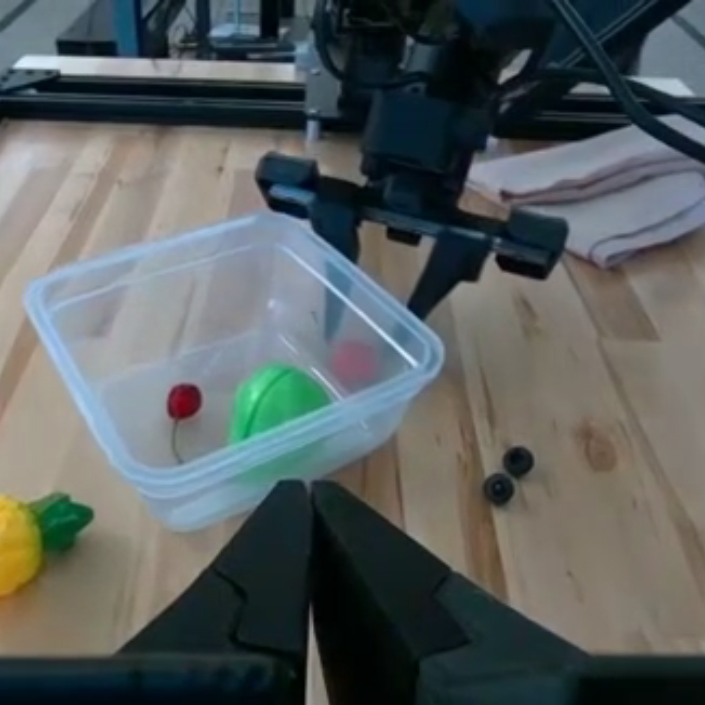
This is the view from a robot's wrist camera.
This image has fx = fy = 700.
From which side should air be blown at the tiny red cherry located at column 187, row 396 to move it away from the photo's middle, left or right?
right
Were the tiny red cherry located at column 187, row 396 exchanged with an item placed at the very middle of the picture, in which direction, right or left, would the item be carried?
left
